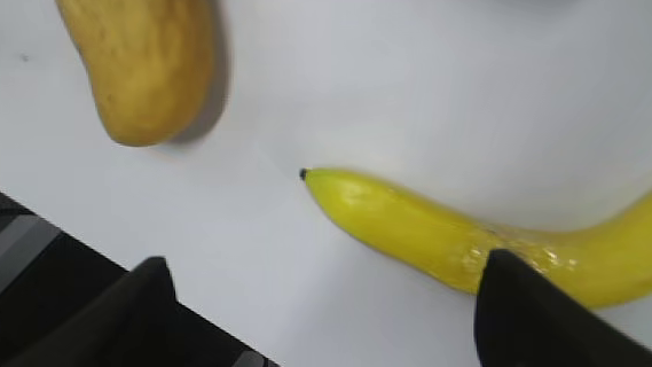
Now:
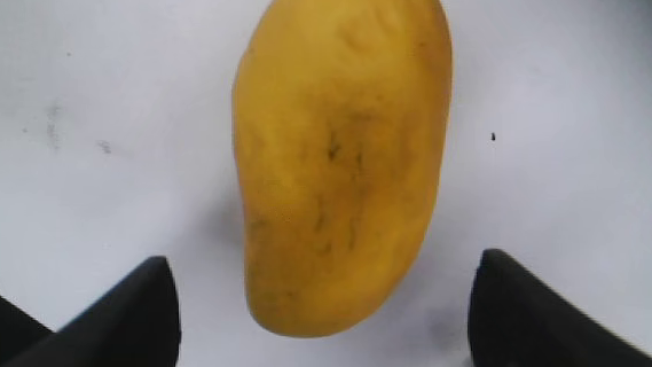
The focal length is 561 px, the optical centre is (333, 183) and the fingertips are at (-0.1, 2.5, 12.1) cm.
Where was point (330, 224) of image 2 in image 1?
[107, 33]
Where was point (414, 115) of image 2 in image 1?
out of view
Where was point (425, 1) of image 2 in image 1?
out of view
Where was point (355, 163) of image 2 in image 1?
out of view
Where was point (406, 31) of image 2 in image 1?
out of view
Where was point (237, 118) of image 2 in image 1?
out of view
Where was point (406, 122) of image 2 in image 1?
out of view
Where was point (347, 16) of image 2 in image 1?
out of view
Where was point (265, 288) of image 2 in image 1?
[97, 100]
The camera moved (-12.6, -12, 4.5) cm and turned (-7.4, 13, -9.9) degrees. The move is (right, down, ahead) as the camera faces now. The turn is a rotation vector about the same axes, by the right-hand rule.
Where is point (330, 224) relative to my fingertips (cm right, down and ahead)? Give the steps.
Same point in image 1: (107, 33)
Lens distortion: small
With the camera's turn undone = (107, 33) rotated by (7.4, -13, 9.9) degrees = (-33, -130)
Disparity in x = -33 - 330 = -363 px
Pixels from centre = -33 - 333 = -366 px
Depth = (focal length * move right - pixels from centre * move ahead) / disparity = (561 * (-12.6) - (-366) * 4.5) / (-363) = (-7068.6 - (-1647)) / (-363) = -5421.6 / (-363) = 14.9 cm
Right of the camera = (x - centre x) * depth / focal length = (330 - 333) * 14.9 / 561 = -0.1 cm
Down from the camera = (y - centre y) * depth / focal length = (224 - 183) * 14.9 / 561 = 1.1 cm
Offset = (right, down, depth) - fingertips = (-0.1, 1.1, 14.9) - (-0.1, 2.5, 12.1) = (0.0, -1.4, 2.8) cm
Between the fingers? no
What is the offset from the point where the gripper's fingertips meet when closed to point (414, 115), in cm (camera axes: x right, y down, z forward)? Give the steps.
Same point in image 1: out of view, so can't triangulate
Depth by eye: about 14.4 cm
Right of the camera = (x - centre x) * depth / focal length = (414 - 333) * 14.4 / 561 = 2.1 cm
Down from the camera = (y - centre y) * depth / focal length = (115 - 183) * 14.4 / 561 = -1.7 cm
Offset = (right, down, depth) - fingertips = (2.1, -1.7, 14.4) - (-0.1, 2.5, 12.1) = (2.2, -4.2, 2.3) cm
Between the fingers? no
